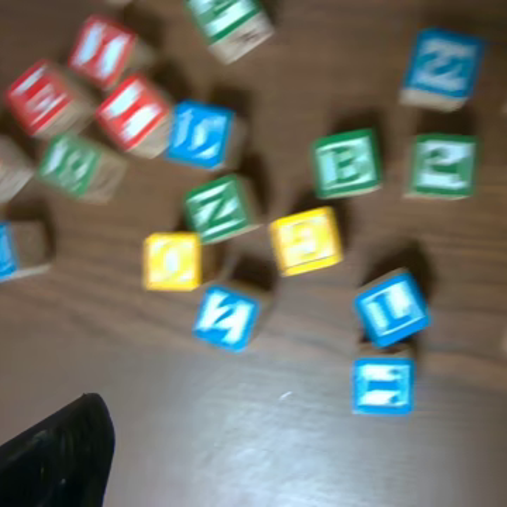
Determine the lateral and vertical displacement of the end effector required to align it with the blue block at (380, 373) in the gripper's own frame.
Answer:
Go 1.2 in to the right and 3.4 in down.
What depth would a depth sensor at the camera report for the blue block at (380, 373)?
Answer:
That's 9.4 in.
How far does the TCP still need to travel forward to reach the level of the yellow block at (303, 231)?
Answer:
5.9 in forward.
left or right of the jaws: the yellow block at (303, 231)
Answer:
Left!
